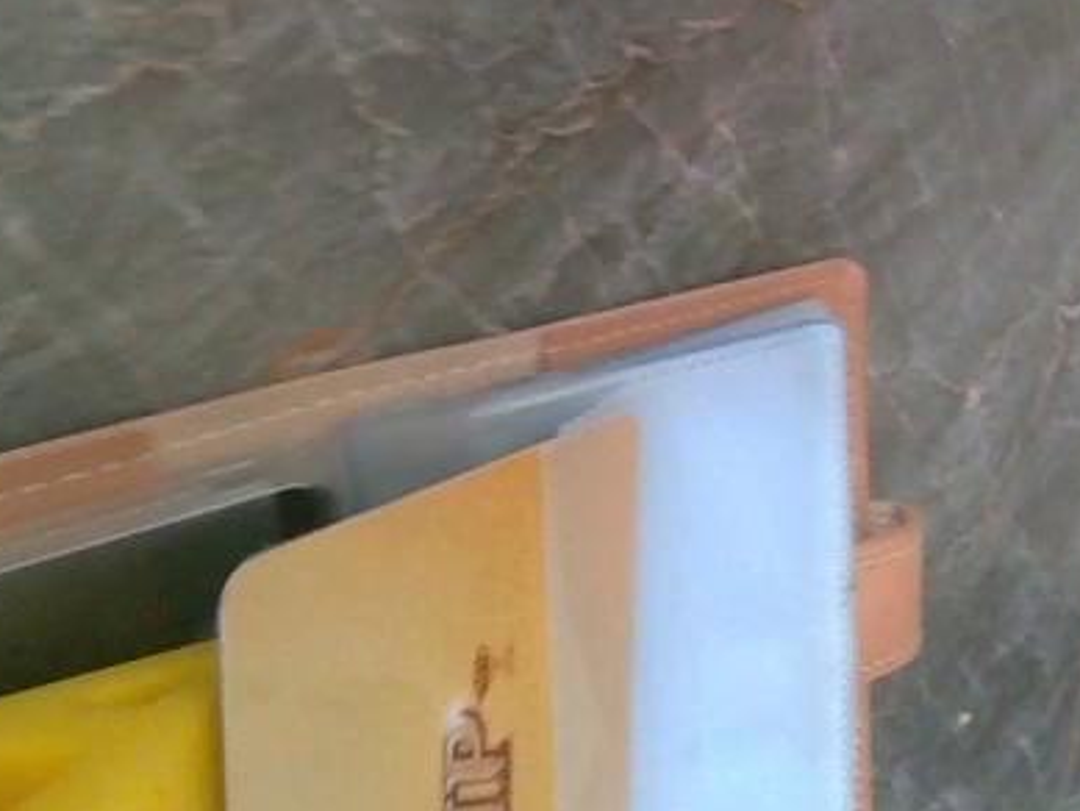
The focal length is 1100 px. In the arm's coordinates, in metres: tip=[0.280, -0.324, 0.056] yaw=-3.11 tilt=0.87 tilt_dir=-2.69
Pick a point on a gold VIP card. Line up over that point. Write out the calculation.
Gold VIP card: pixel (423, 729)
Where the gripper would land: (546, 613)
Gap right in the image ~ -0.016 m
Gap up in the image ~ -0.004 m
Image right, in the arm's axes = (cos(yaw), sin(yaw)) = (cos(-3.11), sin(-3.11)) = (-1.000, -0.032)
Image up, in the arm's axes = (-sin(yaw), cos(yaw)) = (0.032, -1.000)
Move = gap right * image right + gap up * image up = -0.016 * (-1.000, -0.032) + (-0.004) * (0.032, -1.000) = (0.016, 0.005) m
Target = tip + move = (0.280, -0.324) + (0.016, 0.005) = (0.296, -0.319) m
Length of the move = sqrt(0.016**2 + 0.005**2) = 0.017 m
Lined up to begin with (within 0.02 m)? 0.017 < 0.02, so yes
